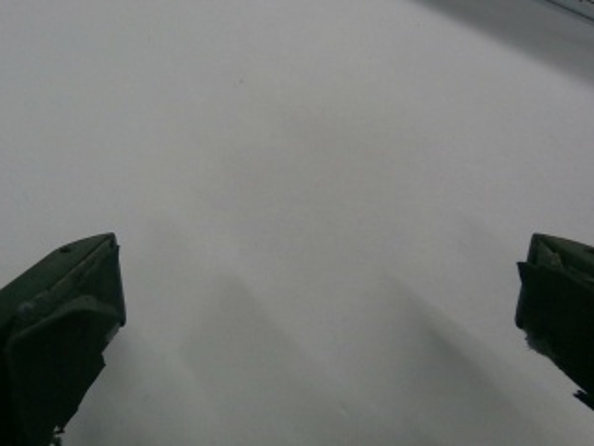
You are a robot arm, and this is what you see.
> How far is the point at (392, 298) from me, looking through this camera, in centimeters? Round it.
13 centimeters
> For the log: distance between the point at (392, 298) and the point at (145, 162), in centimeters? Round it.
10 centimeters
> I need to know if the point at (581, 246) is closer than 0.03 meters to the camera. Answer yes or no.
no
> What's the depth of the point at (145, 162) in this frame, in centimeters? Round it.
15 centimeters
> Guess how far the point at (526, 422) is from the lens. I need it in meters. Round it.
0.11 meters
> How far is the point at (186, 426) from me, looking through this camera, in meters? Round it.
0.11 meters
